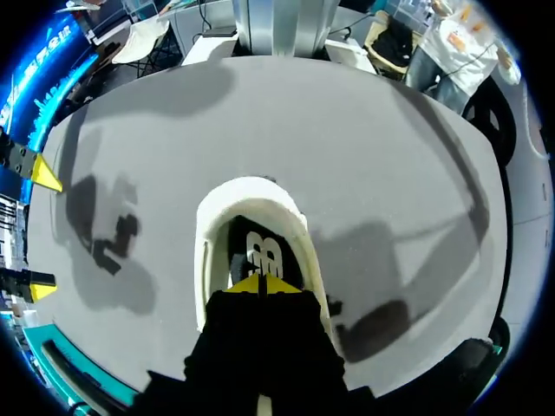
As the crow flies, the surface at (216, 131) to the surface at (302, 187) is 5.0 inches.
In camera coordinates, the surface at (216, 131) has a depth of 8.3 inches.
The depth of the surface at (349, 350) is 6.3 inches.
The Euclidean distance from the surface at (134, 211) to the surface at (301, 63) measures 13.4 inches.
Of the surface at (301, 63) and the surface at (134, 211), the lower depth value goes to the surface at (134, 211).
